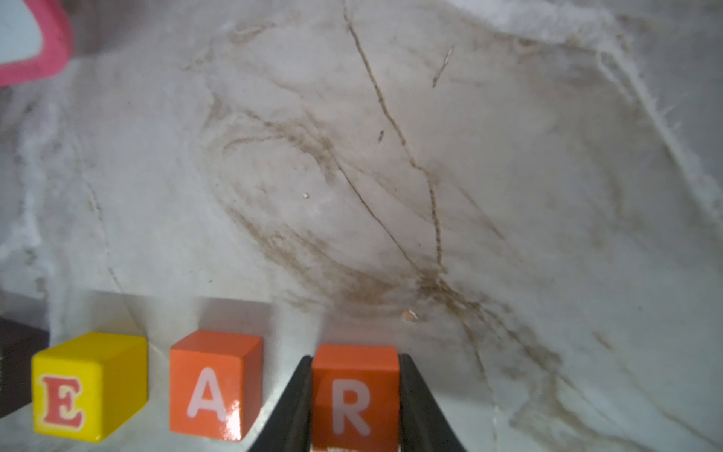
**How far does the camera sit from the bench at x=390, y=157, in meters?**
0.096 meters

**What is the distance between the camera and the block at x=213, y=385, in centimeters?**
9.2 centimeters

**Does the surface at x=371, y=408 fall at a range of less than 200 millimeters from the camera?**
yes

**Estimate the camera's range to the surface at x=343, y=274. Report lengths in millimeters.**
99 millimeters

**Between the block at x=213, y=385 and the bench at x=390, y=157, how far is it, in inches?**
4.0 inches

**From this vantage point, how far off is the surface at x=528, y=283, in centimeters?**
9.2 centimeters

